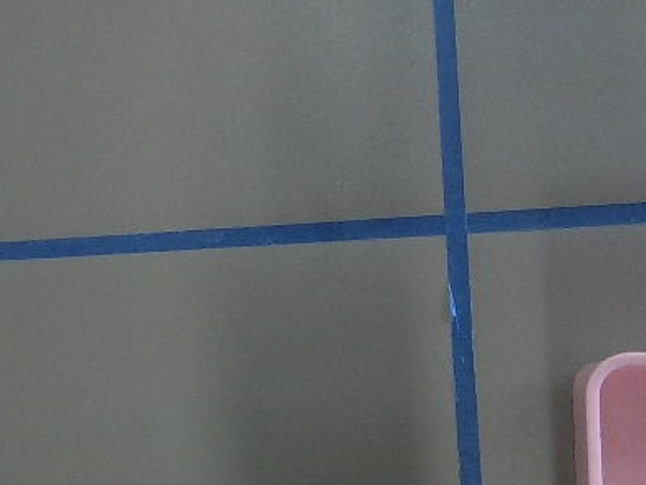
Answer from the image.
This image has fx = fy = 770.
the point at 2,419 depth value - 15.8 in
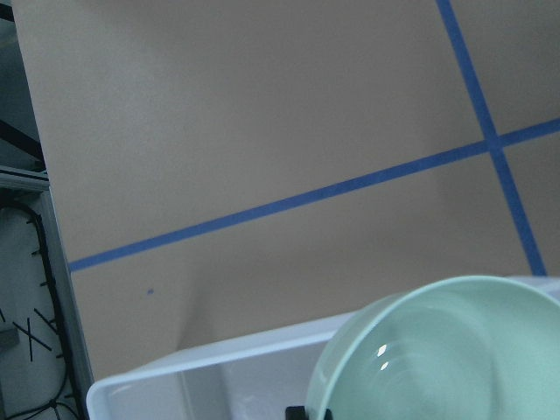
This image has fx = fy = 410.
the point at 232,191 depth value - 13.5 in
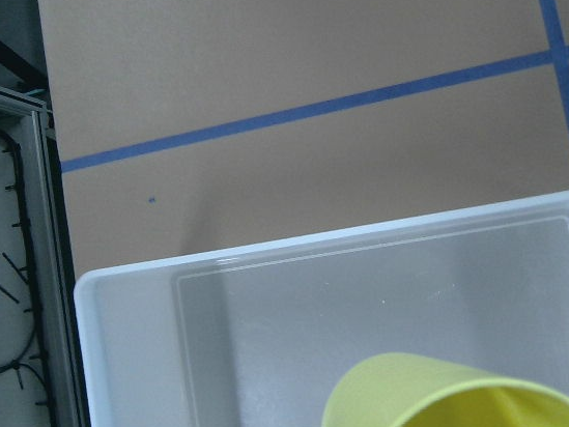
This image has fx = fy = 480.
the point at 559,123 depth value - 12.7 in
